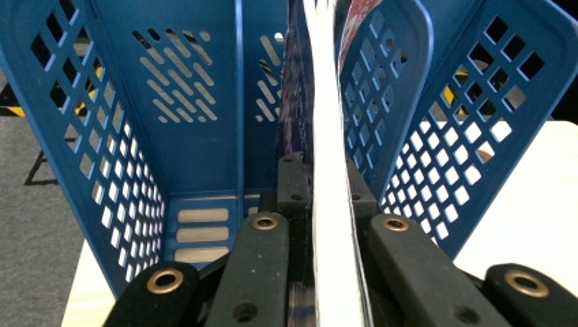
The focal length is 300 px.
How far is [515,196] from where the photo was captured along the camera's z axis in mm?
433

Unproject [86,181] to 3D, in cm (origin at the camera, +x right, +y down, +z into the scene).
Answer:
(-10.9, 1.0, 15.8)

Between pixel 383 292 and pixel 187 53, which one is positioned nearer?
pixel 383 292

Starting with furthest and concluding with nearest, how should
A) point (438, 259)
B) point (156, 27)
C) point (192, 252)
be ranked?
point (192, 252)
point (156, 27)
point (438, 259)

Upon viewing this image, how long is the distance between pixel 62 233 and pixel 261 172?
0.92 meters

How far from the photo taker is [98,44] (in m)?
0.18

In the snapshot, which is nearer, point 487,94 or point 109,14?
point 109,14

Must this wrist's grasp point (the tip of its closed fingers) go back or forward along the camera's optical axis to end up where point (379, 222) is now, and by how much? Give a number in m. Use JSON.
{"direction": "back", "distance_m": 0.039}

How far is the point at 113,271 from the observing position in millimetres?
188

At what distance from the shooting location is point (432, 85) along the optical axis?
24.7 centimetres

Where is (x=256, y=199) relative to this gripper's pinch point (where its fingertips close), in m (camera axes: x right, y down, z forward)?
(-0.050, 0.038, 0.260)

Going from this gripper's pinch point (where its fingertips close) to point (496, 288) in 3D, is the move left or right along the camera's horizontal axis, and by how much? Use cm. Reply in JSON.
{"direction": "right", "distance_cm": 3.1}

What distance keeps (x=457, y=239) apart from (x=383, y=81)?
143mm

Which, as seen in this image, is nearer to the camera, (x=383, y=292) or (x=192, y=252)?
(x=383, y=292)

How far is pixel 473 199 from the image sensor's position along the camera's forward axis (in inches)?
8.38

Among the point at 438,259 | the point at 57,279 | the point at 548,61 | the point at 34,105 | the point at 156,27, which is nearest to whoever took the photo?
the point at 438,259

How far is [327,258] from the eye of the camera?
0.07m

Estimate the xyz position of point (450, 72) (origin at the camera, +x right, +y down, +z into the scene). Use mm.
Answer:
(126, -71, 229)

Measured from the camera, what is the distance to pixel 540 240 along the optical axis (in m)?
0.40

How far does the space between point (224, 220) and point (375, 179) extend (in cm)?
21.9

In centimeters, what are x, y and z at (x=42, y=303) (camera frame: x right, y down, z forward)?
(-68.0, 38.6, 81.3)

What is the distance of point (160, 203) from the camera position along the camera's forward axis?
1.007 ft

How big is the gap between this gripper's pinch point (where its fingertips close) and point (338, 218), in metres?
0.04

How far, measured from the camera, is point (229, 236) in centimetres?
34.1

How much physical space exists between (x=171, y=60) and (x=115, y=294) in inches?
6.38

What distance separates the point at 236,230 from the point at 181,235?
6.1 cm

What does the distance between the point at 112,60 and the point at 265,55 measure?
0.336 feet
